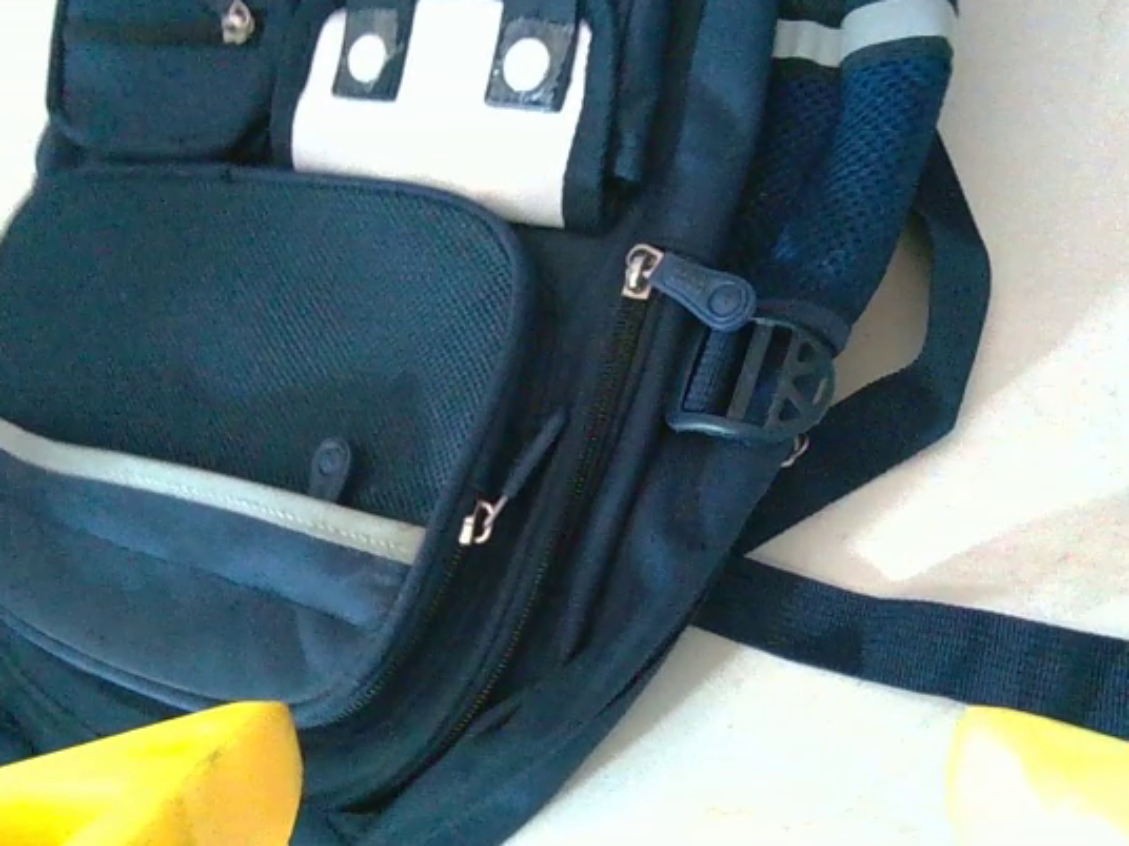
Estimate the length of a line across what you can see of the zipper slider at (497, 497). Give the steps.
Real size ≈ 4.1 cm
Opposite edges: (465, 545), (556, 413)
Apparent size = √((556 − 465)² + (545 − 413)²) = 160 px
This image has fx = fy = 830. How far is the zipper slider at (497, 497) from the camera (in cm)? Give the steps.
Distance = focal length × real size / apparent size = 830 × 4.1 / 160 = 21.3 cm
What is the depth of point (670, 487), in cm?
20.7
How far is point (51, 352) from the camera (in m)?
0.287
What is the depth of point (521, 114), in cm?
22.1
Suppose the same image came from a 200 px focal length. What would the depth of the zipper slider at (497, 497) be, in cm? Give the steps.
Distance = focal length × real size / apparent size = 200 × 4.1 / 160 = 5.1 cm
